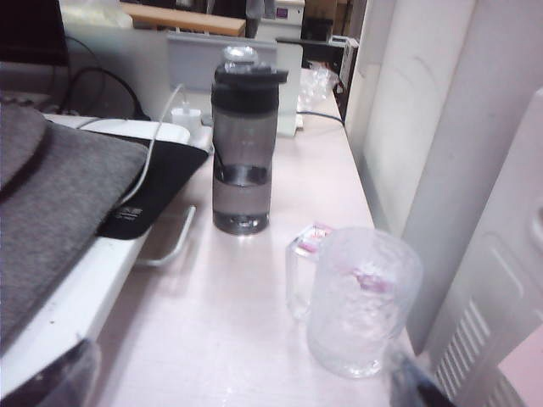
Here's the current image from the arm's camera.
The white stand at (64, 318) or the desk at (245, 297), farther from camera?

the desk

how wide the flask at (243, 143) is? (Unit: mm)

69mm

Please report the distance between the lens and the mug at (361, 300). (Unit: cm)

27.6cm

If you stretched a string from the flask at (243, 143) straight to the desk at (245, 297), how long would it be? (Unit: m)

0.159m

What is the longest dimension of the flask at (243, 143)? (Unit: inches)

8.1in

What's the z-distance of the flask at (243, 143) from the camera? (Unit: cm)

40.9cm

